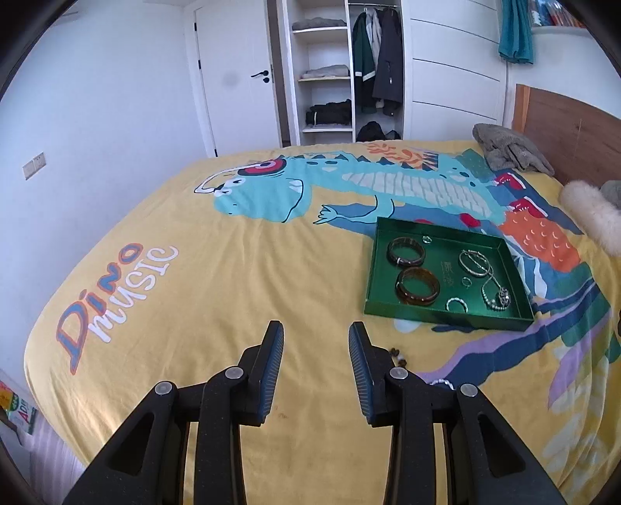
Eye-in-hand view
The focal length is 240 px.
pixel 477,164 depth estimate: 752 mm
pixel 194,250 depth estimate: 496 mm
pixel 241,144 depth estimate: 2000 mm
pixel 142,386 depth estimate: 252 mm
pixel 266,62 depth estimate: 1350 mm
